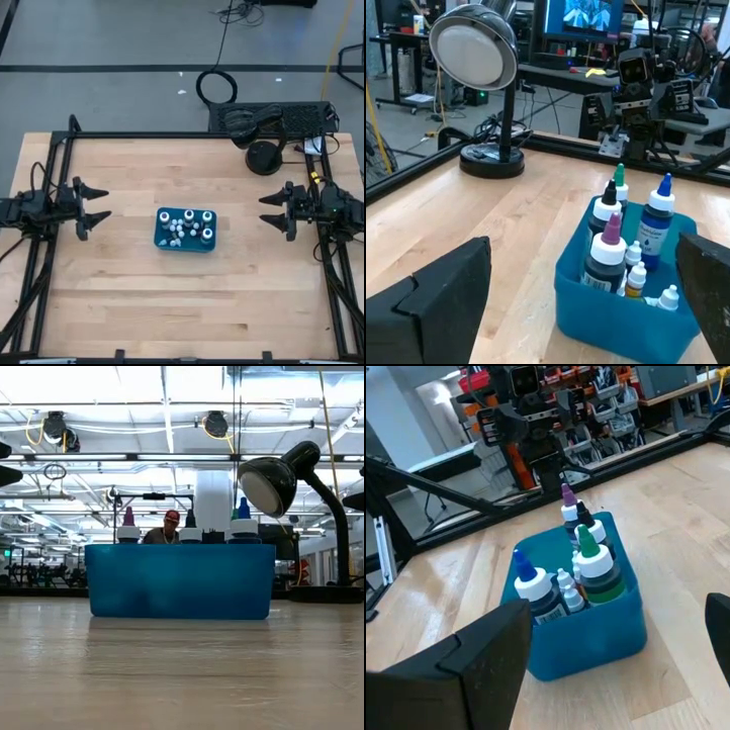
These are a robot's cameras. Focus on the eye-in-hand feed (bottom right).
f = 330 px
the tray seen at (597, 634) approach depth from the fingertips ... 13 centimeters.
tool-frame planar end effector move to the tray seen at (597, 634) ... Left 1 centimeter, then down 11 centimeters.
